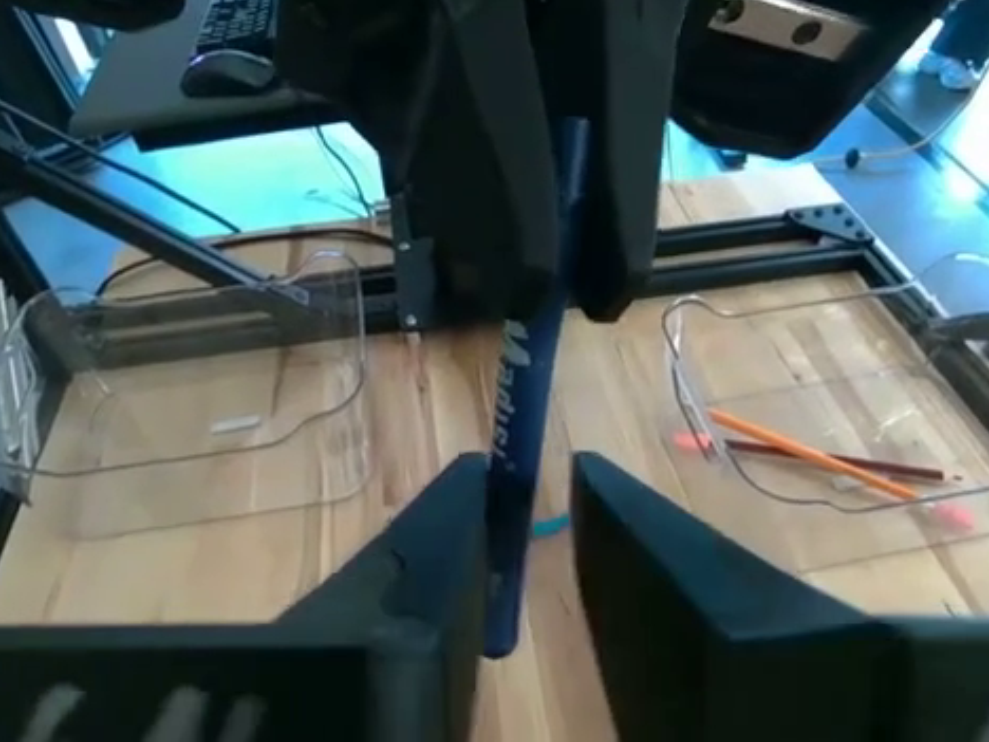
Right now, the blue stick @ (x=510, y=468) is 0.2 inches from the gripper tips.
